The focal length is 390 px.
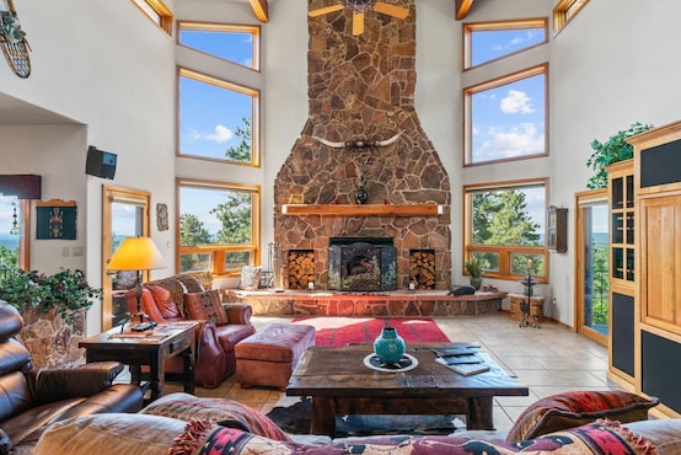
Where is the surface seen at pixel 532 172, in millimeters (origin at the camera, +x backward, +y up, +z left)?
(-6075, 885, -3111)

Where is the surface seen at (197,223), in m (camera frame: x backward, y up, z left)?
(-6.68, 0.08, 2.40)

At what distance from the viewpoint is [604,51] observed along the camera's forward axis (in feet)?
15.5

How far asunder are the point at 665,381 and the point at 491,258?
3.98 m

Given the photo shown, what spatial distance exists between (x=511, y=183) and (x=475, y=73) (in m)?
2.10

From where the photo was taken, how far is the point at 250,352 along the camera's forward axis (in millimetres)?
3540

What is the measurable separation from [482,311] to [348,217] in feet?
9.19

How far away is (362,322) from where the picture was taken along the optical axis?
593cm

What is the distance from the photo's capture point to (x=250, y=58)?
730 centimetres

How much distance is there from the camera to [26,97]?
366cm

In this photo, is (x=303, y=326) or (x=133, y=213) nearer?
(x=303, y=326)

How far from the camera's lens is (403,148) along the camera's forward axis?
22.8 ft

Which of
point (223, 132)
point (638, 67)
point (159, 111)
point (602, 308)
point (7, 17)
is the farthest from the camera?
point (223, 132)

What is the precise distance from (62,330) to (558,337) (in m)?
5.68

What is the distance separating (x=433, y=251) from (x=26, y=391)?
574 centimetres

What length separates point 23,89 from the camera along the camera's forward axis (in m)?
3.64

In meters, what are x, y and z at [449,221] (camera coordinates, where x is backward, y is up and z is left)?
(-6.86, 0.10, -1.96)

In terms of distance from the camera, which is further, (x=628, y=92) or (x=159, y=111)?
(x=159, y=111)

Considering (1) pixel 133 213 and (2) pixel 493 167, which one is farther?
(2) pixel 493 167

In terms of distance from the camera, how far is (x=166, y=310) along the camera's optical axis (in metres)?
3.80

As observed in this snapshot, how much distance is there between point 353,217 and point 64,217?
13.6ft

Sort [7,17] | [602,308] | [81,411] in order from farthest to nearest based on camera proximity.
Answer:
1. [602,308]
2. [7,17]
3. [81,411]

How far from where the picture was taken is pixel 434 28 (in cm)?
691
